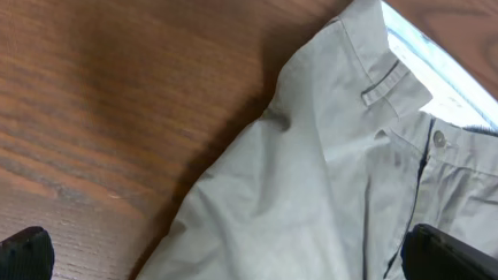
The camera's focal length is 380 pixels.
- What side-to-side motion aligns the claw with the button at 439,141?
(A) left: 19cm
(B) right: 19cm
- B
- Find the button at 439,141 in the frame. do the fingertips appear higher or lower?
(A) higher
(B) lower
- B
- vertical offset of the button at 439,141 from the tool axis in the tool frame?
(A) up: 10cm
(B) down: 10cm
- B
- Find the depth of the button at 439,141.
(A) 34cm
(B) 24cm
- A
